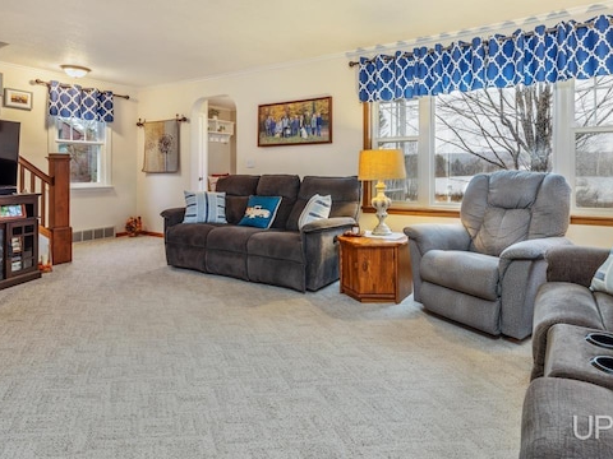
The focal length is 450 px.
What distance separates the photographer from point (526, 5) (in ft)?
11.1

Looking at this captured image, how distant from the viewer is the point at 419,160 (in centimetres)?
442

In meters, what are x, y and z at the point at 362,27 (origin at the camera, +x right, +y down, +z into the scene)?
(0.50, -1.80, 4.01)

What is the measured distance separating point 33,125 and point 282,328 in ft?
16.2

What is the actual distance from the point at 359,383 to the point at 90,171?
5962mm

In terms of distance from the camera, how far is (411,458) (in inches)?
61.3

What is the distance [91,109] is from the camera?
21.3ft

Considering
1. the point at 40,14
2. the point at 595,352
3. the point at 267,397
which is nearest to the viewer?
the point at 595,352

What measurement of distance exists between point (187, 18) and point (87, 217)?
383cm

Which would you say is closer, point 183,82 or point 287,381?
point 287,381

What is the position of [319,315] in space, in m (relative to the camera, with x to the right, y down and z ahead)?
(0.10, 0.61, 3.24)

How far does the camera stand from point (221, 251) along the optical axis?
4.35 meters

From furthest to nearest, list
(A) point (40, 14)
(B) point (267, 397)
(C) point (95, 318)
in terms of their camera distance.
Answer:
(A) point (40, 14)
(C) point (95, 318)
(B) point (267, 397)

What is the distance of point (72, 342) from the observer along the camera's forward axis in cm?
277

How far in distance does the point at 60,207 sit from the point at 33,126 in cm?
159

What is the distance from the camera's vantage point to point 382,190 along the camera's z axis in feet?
12.6

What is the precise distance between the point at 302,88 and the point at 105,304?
3.11 m

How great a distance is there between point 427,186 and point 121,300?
9.48ft

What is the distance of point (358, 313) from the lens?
3.28 metres

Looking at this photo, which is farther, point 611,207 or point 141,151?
point 141,151

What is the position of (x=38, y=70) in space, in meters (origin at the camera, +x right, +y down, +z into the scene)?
(-3.39, -2.02, 6.06)

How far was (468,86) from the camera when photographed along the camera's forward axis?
3925 millimetres

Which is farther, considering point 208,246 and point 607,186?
point 208,246
